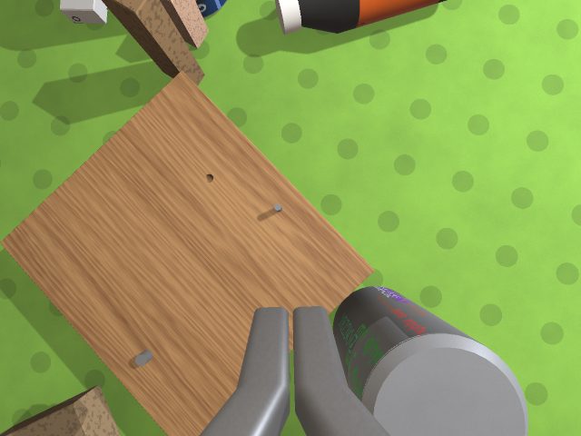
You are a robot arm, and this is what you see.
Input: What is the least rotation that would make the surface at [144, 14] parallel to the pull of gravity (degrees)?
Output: 0°.
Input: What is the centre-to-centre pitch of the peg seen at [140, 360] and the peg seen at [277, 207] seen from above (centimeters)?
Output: 13 cm.
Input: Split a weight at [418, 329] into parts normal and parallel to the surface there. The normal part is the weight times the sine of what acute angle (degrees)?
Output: 0°.
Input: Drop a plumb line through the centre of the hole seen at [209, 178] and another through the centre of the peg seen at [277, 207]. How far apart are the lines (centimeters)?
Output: 5 cm.
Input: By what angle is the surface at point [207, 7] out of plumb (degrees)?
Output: 0°.
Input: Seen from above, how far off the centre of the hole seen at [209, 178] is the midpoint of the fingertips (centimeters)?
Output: 9 cm.
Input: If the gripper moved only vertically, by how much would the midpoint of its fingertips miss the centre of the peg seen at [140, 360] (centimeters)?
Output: 11 cm.
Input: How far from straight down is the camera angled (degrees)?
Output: 4°.
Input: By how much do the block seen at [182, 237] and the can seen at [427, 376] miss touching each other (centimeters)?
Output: 1 cm.
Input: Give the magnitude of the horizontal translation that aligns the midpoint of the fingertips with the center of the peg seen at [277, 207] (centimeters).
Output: 4 cm.
